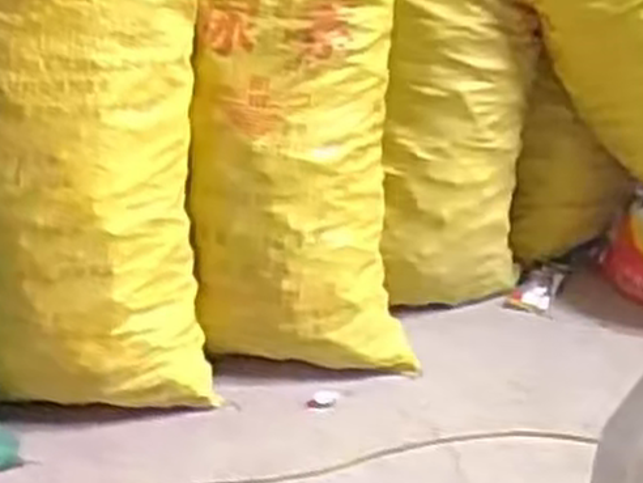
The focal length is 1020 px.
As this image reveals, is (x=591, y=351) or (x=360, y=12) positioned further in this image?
(x=591, y=351)

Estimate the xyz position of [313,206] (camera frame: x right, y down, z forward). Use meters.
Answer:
(-0.014, -0.060, 1.725)

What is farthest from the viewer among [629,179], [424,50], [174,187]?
[629,179]

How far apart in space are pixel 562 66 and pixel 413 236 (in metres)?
0.46

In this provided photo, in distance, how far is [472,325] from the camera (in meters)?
2.06

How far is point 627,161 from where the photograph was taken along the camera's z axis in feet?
6.77

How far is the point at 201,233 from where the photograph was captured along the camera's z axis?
170.5cm

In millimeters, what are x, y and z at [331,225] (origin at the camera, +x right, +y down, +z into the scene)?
(17, -27, 1748)

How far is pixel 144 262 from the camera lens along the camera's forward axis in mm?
1617

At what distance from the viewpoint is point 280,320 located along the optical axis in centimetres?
174.1

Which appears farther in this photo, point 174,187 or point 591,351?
point 591,351

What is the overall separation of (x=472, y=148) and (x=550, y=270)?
366 mm

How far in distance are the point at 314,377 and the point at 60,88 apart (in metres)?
0.67

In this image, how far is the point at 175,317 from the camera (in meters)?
1.70

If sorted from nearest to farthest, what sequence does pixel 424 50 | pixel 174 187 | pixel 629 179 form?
pixel 174 187, pixel 424 50, pixel 629 179

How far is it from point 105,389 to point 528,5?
100.0 centimetres

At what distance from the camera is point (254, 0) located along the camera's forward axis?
1704 millimetres

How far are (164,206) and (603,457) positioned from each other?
35.56 inches

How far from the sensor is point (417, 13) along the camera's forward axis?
185.5cm

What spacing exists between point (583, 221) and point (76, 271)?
1.08 m

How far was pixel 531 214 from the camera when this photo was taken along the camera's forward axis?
7.138 ft

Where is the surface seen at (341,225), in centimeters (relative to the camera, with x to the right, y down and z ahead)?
(3.5, -2.7, 175.8)
